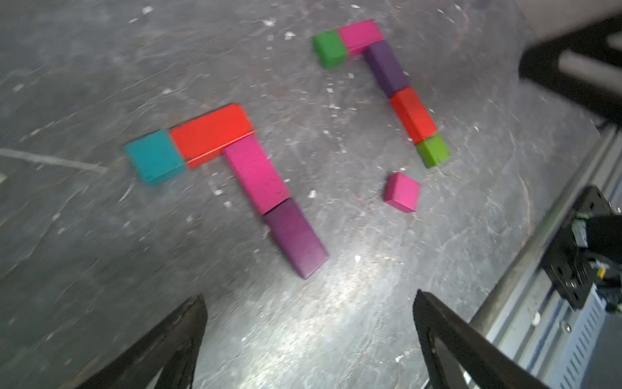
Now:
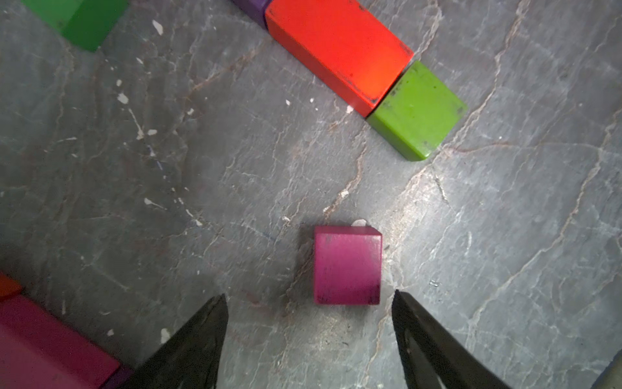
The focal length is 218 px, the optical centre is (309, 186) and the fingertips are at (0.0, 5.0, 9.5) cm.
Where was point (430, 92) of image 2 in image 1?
[441, 144]
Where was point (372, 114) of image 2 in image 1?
[421, 142]
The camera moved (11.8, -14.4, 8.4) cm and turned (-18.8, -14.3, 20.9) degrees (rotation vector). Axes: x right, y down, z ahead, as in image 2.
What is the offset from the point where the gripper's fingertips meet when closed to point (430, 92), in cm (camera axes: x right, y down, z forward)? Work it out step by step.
In image 1: (441, 144)
Lens distortion: small
Without the rotation = (441, 144) rotated by (18.8, 14.3, -20.9) degrees = (516, -40)
Shift in y = -40 - 92 = -132 px
Pixels from centre = -40 - 186 = -226 px
Depth = (focal length × move down - pixels from centre × move ahead) / shift = (218 × (-14.4) - (-226) × 8.4) / (-132) = (-3139.2 - (-1898.4)) / (-132) = -1240.8 / (-132) = 9.4 cm
Right of the camera ≈ 5.2 cm
Down from the camera ≈ -3.8 cm
From the fingertips = (right, down, depth) - fingertips = (5.2, -3.8, 9.4) - (0.0, 5.0, 9.5) = (5.2, -8.8, -0.1) cm
If I closed now, would that point be between the fingertips? no
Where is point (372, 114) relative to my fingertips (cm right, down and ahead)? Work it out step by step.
In image 1: (421, 142)
Lens distortion: small
Without the rotation = (421, 142) rotated by (18.8, 14.3, -20.9) degrees = (482, -26)
Shift in y = -26 - 114 = -140 px
Pixels from centre = -26 - 186 = -212 px
Depth = (focal length × move down - pixels from centre × move ahead) / shift = (218 × (-14.4) - (-212) × 8.4) / (-140) = (-3139.2 - (-1780.8)) / (-140) = -1358.4 / (-140) = 9.7 cm
Right of the camera ≈ 2.8 cm
Down from the camera ≈ -3.0 cm
From the fingertips = (right, down, depth) - fingertips = (2.8, -3.0, 9.7) - (0.0, 5.0, 9.5) = (2.8, -8.0, 0.2) cm
If I closed now, would that point be between the fingertips? no
